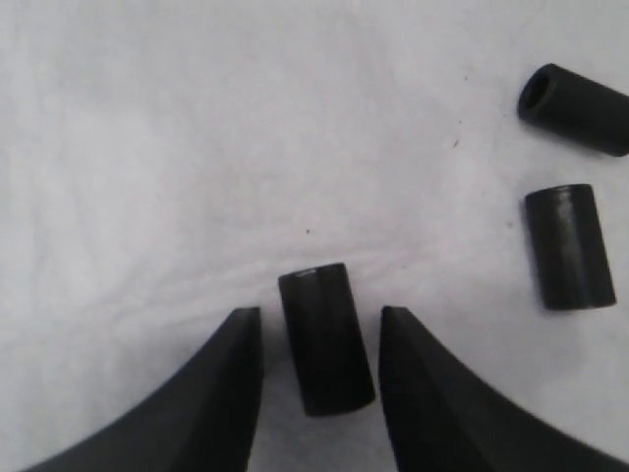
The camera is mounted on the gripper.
(1) How long is the sleeve?
[1] 2 centimetres
[2] 1 centimetre
[3] 5 centimetres
[4] 3 centimetres
Solution: 4
(2) the depth at the sleeve?
[1] 4 centimetres
[2] 2 centimetres
[3] 6 centimetres
[4] 11 centimetres
Solution: 4
